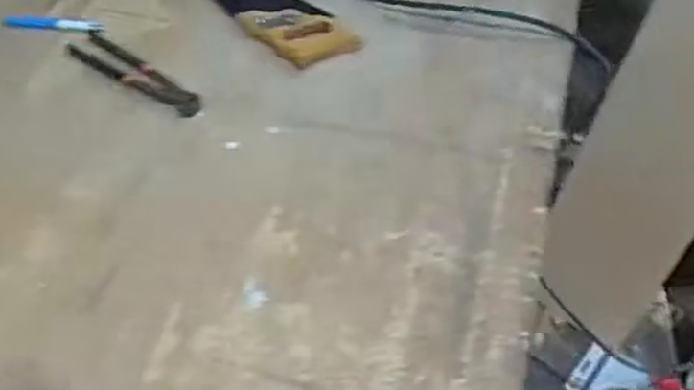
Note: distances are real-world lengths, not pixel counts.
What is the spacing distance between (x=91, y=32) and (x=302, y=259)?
47.5cm

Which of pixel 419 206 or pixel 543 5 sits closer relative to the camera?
pixel 419 206

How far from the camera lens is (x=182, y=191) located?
83.5 cm

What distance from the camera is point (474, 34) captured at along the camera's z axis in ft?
3.235

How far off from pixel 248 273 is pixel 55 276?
0.648 ft

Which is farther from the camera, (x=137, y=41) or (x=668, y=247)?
(x=668, y=247)

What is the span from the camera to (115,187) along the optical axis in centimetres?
83.2

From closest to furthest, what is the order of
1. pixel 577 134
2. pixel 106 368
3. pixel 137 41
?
1. pixel 106 368
2. pixel 137 41
3. pixel 577 134

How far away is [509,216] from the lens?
80.4 cm

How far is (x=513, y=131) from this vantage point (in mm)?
878

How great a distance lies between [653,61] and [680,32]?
80mm

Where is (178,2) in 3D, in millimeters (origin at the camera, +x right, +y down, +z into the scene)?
(-235, -269, 1059)

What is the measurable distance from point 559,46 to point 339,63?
276mm

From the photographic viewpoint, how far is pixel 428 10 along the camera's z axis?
102.4 centimetres

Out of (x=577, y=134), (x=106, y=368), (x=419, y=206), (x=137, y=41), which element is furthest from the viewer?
(x=577, y=134)

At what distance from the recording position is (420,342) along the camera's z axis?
71.0 cm

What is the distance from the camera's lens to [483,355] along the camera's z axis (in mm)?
700

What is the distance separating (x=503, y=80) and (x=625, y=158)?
82.9 centimetres

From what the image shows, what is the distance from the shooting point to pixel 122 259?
793 millimetres

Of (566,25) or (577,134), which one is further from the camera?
(577,134)

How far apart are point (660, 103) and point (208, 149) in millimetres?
1106

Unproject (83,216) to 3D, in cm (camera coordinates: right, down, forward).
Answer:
(-28.0, 2.2, 81.2)

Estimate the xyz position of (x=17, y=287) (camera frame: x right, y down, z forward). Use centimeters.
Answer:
(-33.2, 9.4, 77.0)
